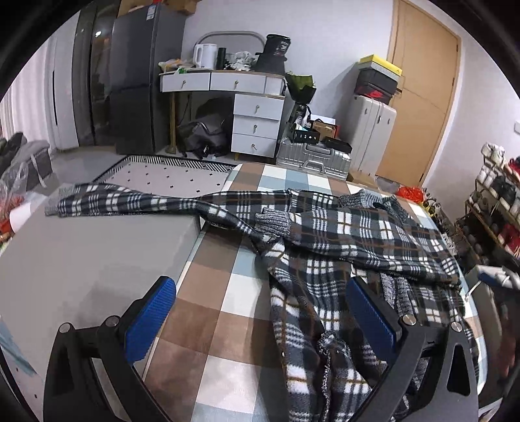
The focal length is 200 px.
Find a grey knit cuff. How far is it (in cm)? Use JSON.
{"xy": [273, 222], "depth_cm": 29.2}
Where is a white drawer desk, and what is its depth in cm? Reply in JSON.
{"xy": [253, 107], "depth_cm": 117.2}
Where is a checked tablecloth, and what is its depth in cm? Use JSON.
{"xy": [227, 292], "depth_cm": 24.0}
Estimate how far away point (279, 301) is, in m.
0.210
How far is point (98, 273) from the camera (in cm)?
17.6
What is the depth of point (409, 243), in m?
0.303
